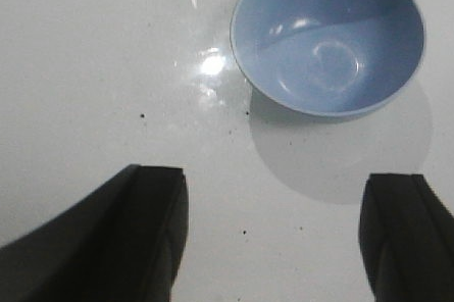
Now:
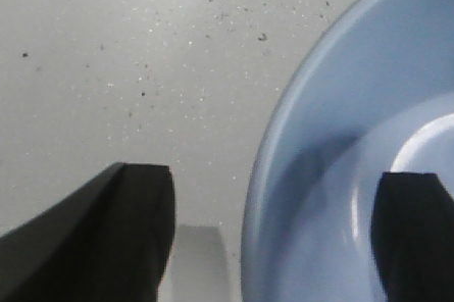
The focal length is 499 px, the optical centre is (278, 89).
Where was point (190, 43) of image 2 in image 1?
[211, 19]
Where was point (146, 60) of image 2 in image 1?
[194, 25]
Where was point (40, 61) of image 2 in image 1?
[151, 26]
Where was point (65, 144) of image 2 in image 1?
[160, 54]
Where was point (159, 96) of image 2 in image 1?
[198, 37]
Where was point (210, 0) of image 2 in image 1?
[220, 5]
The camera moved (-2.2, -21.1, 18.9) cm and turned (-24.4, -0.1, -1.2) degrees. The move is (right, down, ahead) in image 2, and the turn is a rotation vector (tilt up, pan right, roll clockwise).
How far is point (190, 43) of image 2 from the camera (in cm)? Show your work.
In image 1: (211, 19)
Lens distortion: small
Corrected for the turn = (211, 19) rotated by (24.4, 0.1, 1.2) degrees = (205, -229)
Disparity in y = -229 - 43 = -272 px
Pixels from centre = -229 - 89 = -318 px
Depth = (focal length × move down - pixels from centre × move ahead) / disparity = (499 × (-21.1) - (-318) × 18.9) / (-272) = (-10528.9 - (-6010.2)) / (-272) = -4518.7 / (-272) = 16.6 cm
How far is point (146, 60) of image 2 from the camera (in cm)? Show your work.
In image 1: (194, 25)
Lens distortion: small
Corrected for the turn = (194, 25) rotated by (24.4, 0.1, 1.2) degrees = (185, -221)
Disparity in y = -221 - 60 = -281 px
Pixels from centre = -221 - 89 = -310 px
Depth = (focal length × move down - pixels from centre × move ahead) / disparity = (499 × (-21.1) - (-310) × 18.9) / (-281) = (-10528.9 - (-5859)) / (-281) = -4669.9 / (-281) = 16.6 cm
